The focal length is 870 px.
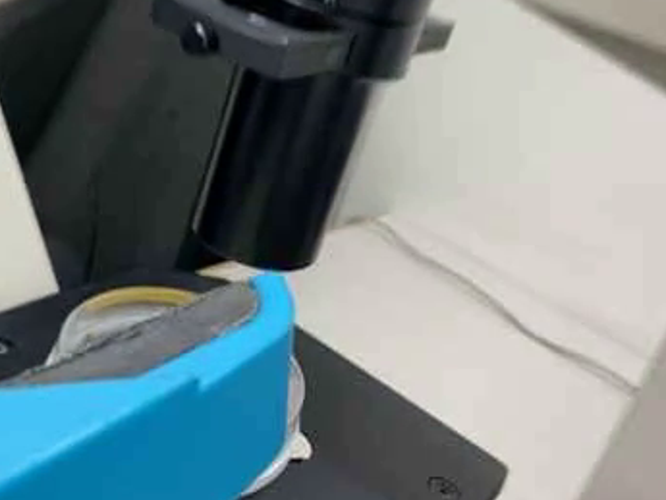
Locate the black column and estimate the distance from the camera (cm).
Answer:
(284,174), 27.9 cm

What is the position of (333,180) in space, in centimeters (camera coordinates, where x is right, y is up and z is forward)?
(0.0, 2.3, 28.8)

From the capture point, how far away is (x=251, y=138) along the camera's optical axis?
0.278 meters

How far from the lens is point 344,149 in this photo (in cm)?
28.4

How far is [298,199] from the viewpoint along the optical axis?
284 mm

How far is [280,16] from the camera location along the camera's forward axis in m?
0.259

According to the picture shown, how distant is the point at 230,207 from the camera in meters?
0.287

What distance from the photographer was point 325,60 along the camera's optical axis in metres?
0.251

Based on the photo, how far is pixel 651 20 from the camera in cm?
21.6

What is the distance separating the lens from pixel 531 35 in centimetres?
91.3

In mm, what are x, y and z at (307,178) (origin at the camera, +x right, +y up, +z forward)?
(-8, 23, 282)
